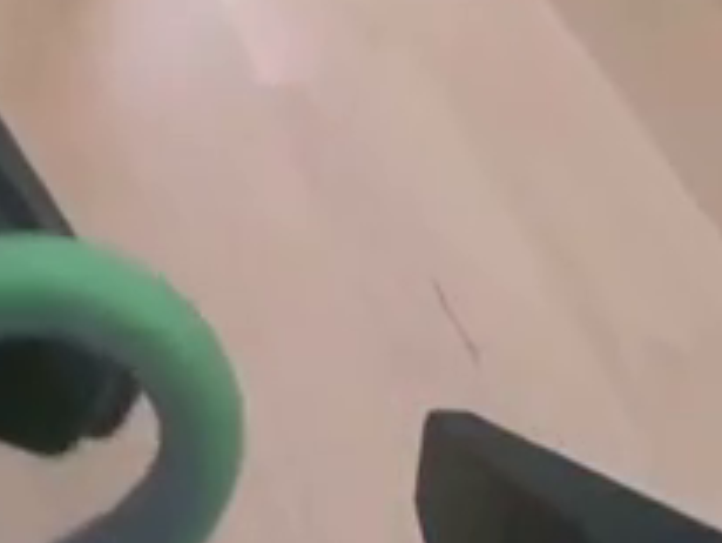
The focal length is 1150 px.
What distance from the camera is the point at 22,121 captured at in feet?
1.138

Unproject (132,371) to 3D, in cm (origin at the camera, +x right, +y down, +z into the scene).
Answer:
(-2.2, 1.0, 10.8)

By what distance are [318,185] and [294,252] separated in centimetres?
2.5

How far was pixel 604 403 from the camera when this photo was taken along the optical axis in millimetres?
296

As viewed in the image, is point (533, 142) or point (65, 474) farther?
point (533, 142)

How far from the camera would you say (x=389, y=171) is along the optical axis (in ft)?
1.107

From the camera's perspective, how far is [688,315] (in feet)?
1.022

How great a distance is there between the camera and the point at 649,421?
293mm

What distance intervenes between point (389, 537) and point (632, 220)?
114 millimetres

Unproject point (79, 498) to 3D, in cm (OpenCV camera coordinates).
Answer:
(-7.0, 5.7, 27.5)

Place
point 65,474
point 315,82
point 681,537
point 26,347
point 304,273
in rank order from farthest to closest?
point 315,82 → point 304,273 → point 65,474 → point 26,347 → point 681,537

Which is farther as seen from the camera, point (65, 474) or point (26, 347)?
point (65, 474)

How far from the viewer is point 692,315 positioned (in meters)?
0.311

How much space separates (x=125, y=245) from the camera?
0.320 m

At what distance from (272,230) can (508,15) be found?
0.110m

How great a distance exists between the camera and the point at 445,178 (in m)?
0.337

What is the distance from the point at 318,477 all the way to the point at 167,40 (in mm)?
162

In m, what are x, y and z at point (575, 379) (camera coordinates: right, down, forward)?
(0.051, 0.027, 0.299)

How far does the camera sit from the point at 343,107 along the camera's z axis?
0.352 m

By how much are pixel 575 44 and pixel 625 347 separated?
0.353 feet

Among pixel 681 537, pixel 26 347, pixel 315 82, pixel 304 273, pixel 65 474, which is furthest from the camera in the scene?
pixel 315 82

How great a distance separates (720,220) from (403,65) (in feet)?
0.331

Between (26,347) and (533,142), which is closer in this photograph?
(26,347)
